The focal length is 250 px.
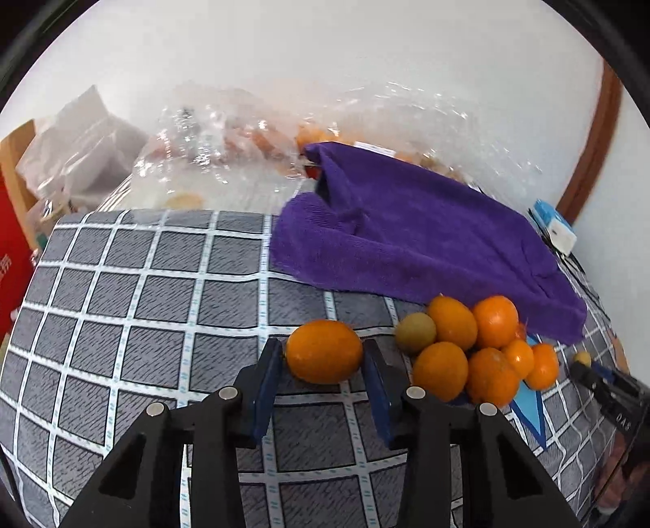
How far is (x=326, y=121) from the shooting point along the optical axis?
0.30 metres

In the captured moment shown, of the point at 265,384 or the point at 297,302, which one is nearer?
the point at 265,384

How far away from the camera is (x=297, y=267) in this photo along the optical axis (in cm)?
15.5

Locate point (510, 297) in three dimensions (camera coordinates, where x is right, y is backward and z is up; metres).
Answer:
(0.146, -0.152, -0.012)

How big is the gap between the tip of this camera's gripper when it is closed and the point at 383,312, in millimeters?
51

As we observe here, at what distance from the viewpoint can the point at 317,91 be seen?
32.2 cm

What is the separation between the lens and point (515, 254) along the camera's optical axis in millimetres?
257

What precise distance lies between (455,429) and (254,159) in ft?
0.85

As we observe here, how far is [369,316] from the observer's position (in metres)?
0.15

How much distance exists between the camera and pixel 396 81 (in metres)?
0.30

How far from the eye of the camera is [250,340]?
12.6 centimetres

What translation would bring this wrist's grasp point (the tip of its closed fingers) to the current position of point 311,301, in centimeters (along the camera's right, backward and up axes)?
(-0.5, -2.2, 2.2)

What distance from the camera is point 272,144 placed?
229 mm

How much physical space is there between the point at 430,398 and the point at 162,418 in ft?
0.28

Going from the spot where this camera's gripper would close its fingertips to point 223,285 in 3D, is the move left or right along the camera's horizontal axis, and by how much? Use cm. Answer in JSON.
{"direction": "left", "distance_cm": 6.0}

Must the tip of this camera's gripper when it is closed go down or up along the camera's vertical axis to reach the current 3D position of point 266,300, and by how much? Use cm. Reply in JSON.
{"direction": "up", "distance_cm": 2.4}

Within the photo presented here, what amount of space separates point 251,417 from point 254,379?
0.02 m

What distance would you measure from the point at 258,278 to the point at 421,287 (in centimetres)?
10.5

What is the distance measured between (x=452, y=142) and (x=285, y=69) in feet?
0.99

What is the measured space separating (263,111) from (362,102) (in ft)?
0.48

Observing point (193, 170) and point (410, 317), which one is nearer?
point (410, 317)

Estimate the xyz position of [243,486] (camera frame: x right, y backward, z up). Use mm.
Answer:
(-33, -75, -87)

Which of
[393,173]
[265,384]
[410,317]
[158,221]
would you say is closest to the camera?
[265,384]

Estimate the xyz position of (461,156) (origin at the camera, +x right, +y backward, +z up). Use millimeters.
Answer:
(239, -338, 212)

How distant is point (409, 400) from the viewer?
0.229ft

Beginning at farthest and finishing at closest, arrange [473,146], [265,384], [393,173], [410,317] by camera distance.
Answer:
[473,146] > [393,173] > [410,317] > [265,384]

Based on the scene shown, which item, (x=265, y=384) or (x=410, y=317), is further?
(x=410, y=317)
